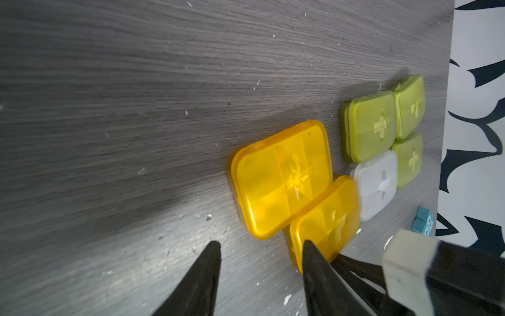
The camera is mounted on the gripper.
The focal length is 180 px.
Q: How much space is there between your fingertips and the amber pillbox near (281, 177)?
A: 5.6 centimeters.
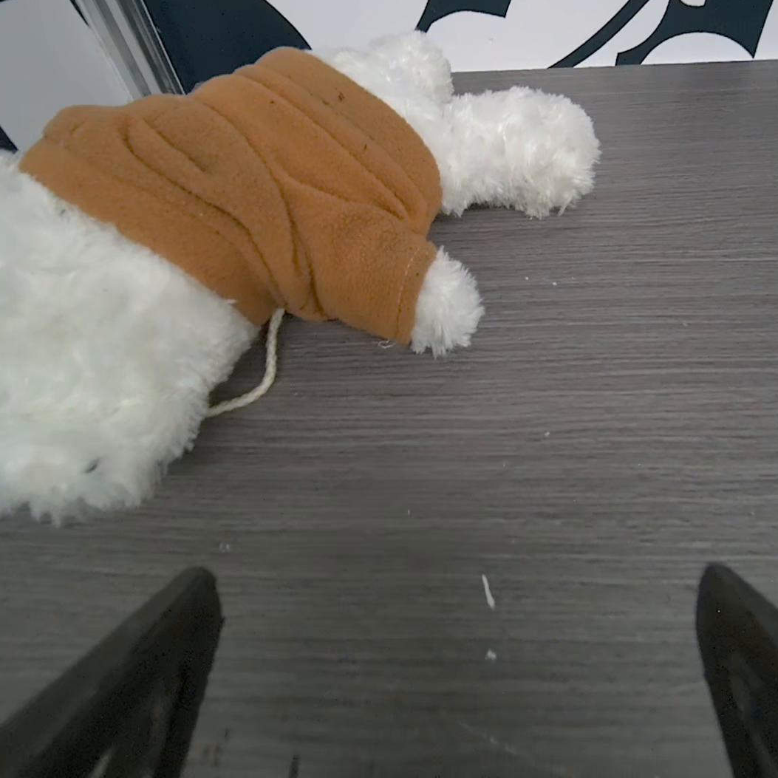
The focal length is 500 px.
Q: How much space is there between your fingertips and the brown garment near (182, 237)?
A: 14.8 centimeters.
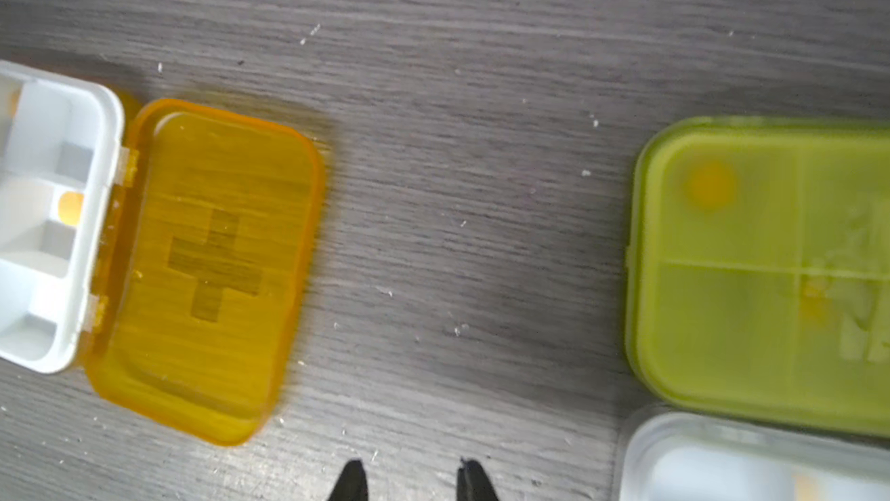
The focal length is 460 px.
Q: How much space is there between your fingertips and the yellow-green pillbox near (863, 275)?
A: 11.0 centimeters.
